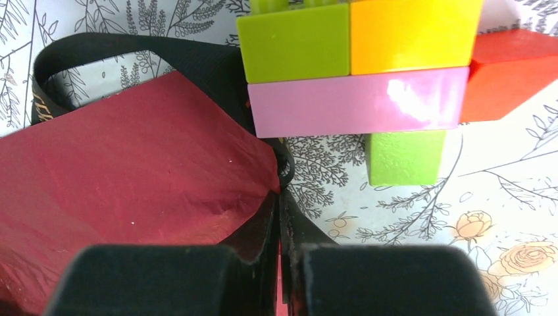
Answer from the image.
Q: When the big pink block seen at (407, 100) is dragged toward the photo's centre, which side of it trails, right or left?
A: right
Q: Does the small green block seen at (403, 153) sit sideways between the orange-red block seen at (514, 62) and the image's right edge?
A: no
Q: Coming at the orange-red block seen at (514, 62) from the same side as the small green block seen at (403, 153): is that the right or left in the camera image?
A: left
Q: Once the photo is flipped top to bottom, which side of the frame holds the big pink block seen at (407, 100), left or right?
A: right
